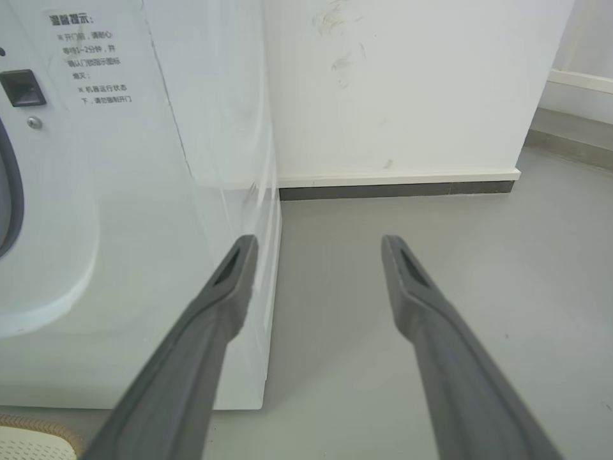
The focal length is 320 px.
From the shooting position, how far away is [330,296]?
25.93 inches

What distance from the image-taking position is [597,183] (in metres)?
0.92

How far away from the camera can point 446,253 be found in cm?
73.7

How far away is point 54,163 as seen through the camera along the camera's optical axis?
0.23 metres

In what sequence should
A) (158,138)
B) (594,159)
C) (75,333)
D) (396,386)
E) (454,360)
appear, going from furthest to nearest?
(594,159) > (396,386) > (75,333) > (158,138) > (454,360)

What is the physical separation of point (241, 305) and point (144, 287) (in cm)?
23.7

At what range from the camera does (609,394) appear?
47.2cm

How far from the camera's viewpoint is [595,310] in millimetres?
594

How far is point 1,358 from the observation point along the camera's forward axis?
0.37 m

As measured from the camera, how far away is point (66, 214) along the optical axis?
25.9 cm

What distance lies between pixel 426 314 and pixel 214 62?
283 millimetres

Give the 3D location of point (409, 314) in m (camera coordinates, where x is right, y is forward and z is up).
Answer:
(0.028, 0.086, -0.023)

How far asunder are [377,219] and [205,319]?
0.80 metres

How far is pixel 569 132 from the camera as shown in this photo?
1086mm

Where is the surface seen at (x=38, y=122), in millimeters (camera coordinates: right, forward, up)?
(-181, 208, 72)

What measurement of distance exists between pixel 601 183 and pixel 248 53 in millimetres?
1113

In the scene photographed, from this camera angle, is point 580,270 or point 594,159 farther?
point 594,159

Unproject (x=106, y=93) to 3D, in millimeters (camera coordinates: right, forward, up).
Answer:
(-115, 180, 79)

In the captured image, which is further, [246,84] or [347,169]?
[347,169]

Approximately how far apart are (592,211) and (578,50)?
0.67 m

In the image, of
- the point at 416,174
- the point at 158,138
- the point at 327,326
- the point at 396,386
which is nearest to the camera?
the point at 158,138

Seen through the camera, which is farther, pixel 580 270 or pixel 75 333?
pixel 580 270

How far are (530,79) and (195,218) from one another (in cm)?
84.0
